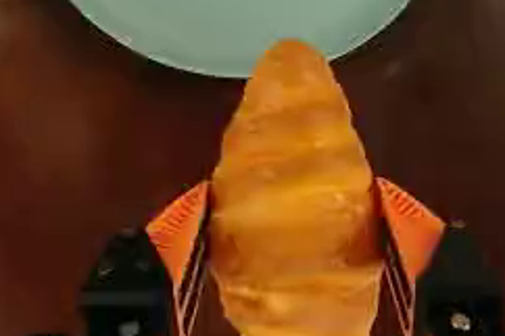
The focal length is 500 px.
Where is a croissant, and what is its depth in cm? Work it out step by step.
Pixel: (297, 268)
Edges: (211, 228), (376, 228)
Apparent size = 376 − 211 = 165 px
True size ≈ 5.7 cm
Depth = focal length × true size / apparent size = 500 × 5.7 / 165 = 17.3 cm
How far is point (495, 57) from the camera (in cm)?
32.1
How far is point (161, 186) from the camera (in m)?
0.296
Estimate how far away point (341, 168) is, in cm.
17.4
